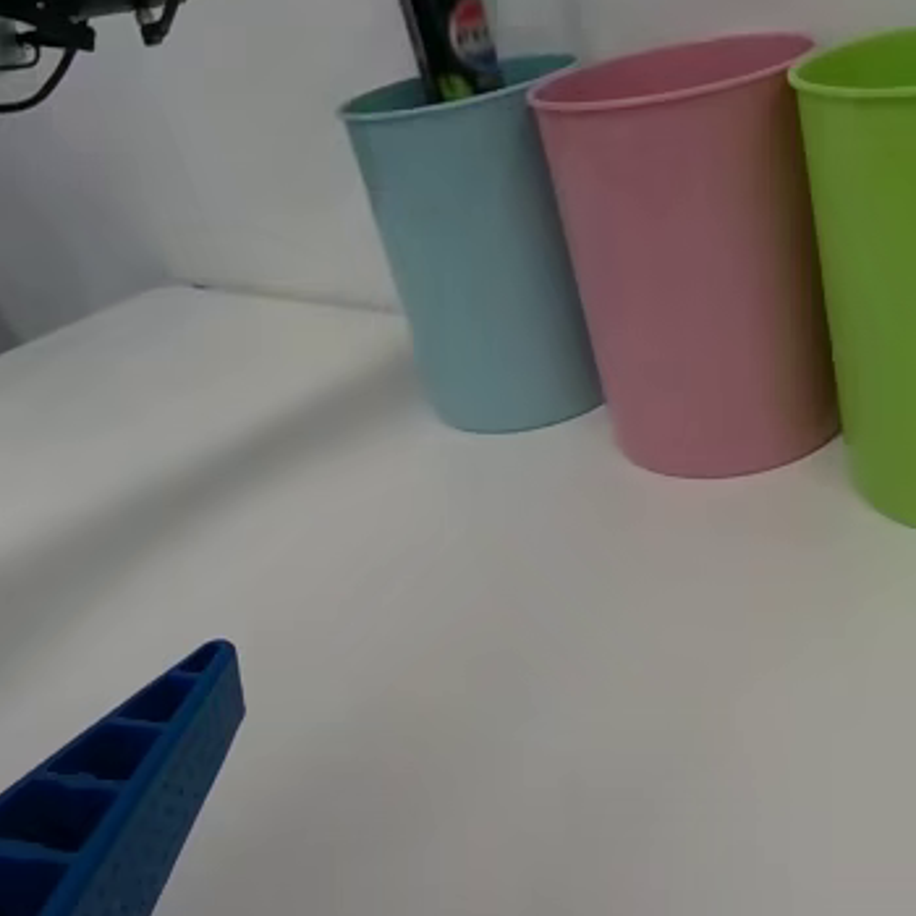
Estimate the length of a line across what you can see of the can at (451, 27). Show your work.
Actual size ≈ 4.9 cm
Opposite edges: (412, 38), (485, 18)
Apparent size = √((485 - 412)² + (38 - 18)²) = 76 px
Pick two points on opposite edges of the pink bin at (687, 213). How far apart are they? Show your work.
Actual size ≈ 25.2 cm
Opposite edges: (668, 47), (742, 472)
Apparent size = √((742 - 668)² + (472 - 47)²) = 431 px
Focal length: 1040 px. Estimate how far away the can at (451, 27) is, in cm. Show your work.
Distance from the camera = focal length · actual size / apparent size = 1040 · 4.9 / 76 = 67.1 cm
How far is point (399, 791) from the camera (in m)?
0.40
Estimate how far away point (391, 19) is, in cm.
74.8
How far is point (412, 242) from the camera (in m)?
0.61
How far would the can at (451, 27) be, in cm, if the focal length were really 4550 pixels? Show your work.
Distance from the camera = focal length · actual size / apparent size = 4550 · 4.9 / 76 = 293.4 cm
